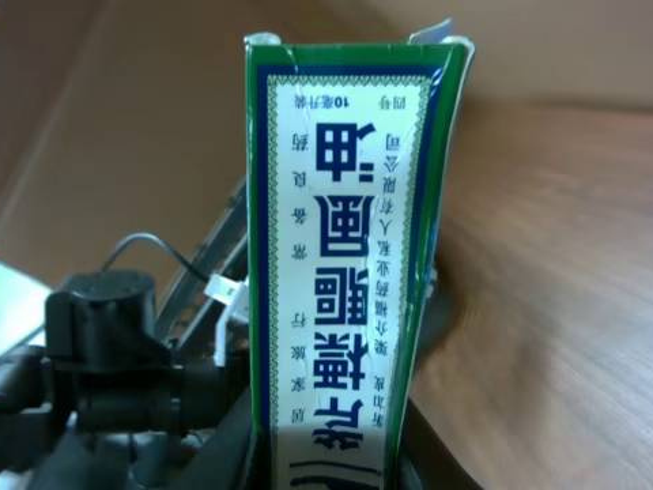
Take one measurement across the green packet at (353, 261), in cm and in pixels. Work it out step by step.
Real size ≈ 2.8 cm
Opposite edges: (249, 261), (431, 261)
Size in pixels = 431 − 249 = 182 px
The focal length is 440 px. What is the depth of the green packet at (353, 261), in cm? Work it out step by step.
Depth = focal length × real size ÷ size in pixels = 440 × 2.8 ÷ 182 = 6.8 cm
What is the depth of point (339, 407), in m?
0.07
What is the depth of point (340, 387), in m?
0.07
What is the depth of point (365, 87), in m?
0.06
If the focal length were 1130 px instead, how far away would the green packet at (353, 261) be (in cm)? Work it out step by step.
Depth = focal length × real size ÷ size in pixels = 1130 × 2.8 ÷ 182 = 17.4 cm
